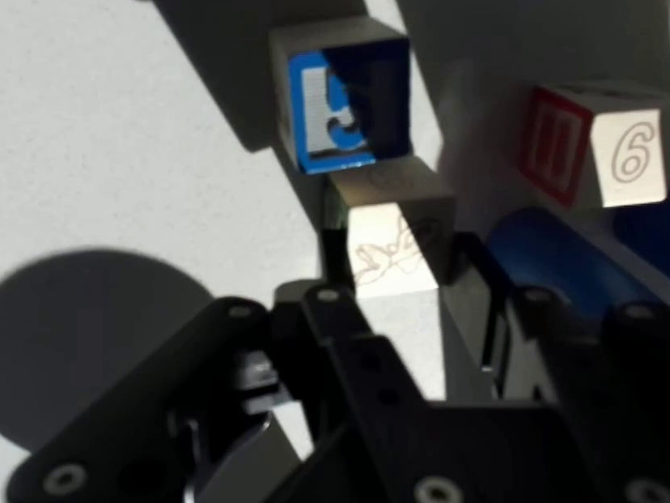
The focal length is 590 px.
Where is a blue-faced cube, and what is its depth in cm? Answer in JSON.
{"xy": [343, 56], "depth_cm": 13.4}
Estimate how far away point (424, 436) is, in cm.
7.7
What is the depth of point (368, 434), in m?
0.079
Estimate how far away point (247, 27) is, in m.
0.157
